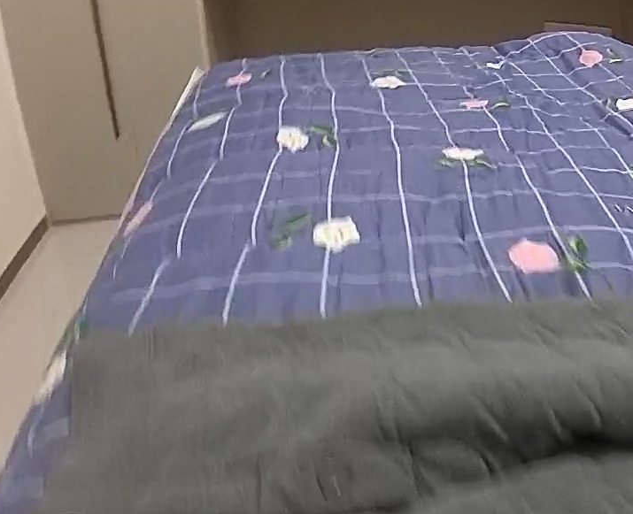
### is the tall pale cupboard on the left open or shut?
it looks shut.

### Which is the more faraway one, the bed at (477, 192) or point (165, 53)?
point (165, 53)

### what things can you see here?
a bed with a blue floral checked cover and a dark grey blanket, a pale cabinet or wardrobe, and some light floor.

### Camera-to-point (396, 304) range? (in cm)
approx. 44.2 centimetres

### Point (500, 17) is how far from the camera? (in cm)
approx. 176.4 centimetres

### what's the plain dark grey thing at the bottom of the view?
it looks like a blanket or some other soft fabric cover.

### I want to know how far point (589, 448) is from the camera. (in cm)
approx. 30.2 centimetres

